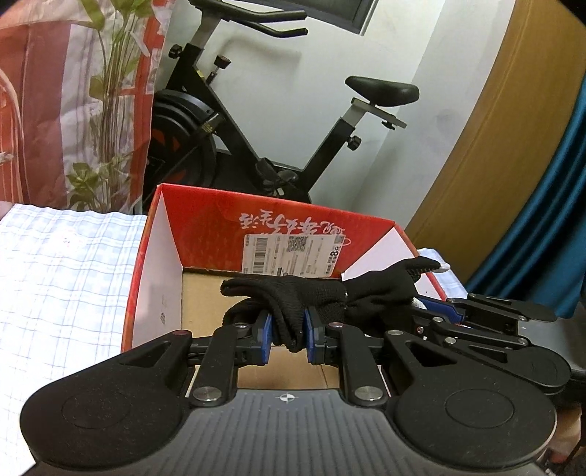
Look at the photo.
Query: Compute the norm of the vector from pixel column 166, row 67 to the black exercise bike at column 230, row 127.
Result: 34.0 cm
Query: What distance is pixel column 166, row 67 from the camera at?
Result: 72.9 cm
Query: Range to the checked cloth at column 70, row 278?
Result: 25.8 cm
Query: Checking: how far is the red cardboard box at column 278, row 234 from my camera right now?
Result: 31.9 cm
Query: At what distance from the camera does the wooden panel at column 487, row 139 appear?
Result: 50.1 cm
